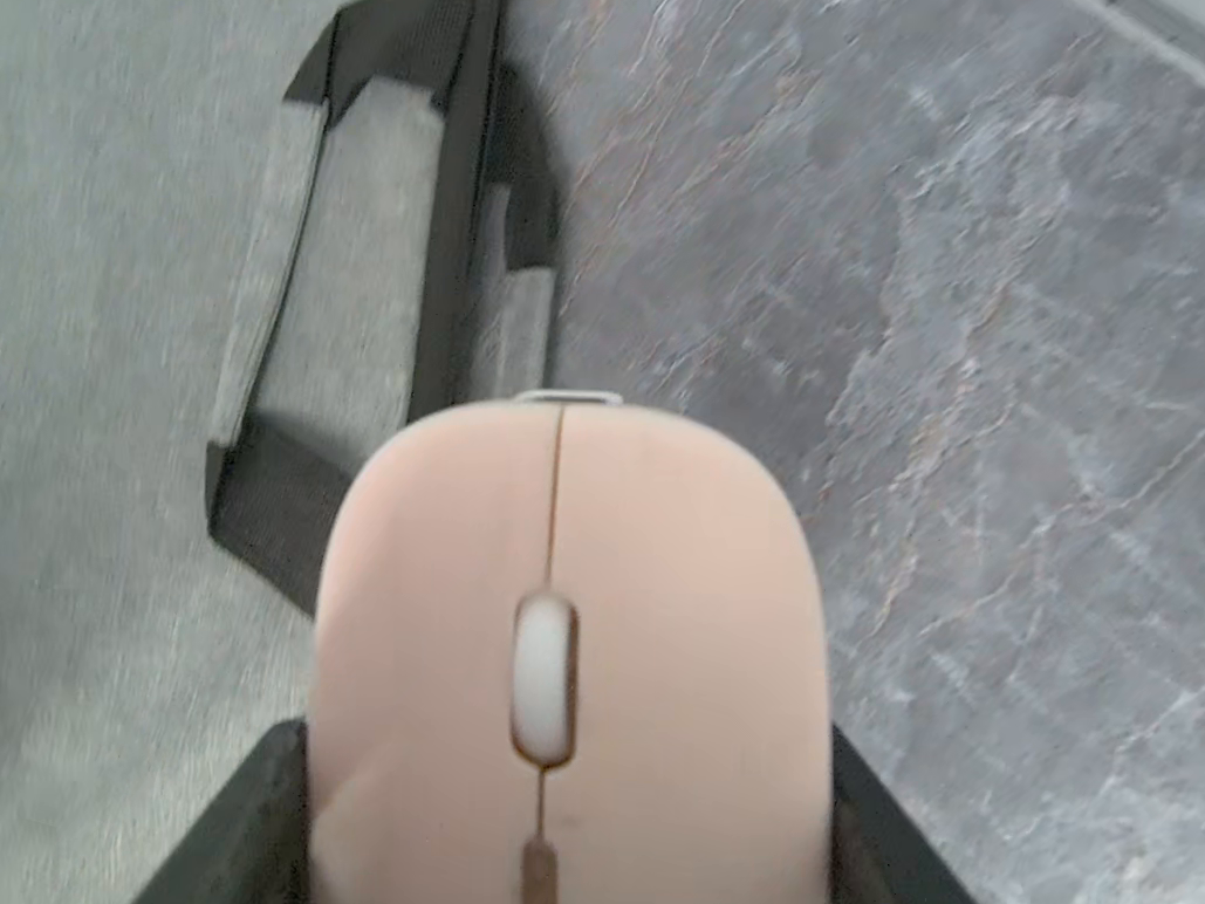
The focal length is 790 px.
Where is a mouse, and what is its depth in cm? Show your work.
Location: (569, 698)
Edges: (308, 727), (830, 727)
Span in pixels = 830 − 308 = 522 px
Physical span ≈ 5.2 cm
Distance from the camera = focal length × physical span ÷ span in pixels = 790 × 5.2 ÷ 522 = 7.9 cm
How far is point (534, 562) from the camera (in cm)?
7.9
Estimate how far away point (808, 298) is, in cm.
22.0
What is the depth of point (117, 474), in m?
0.264
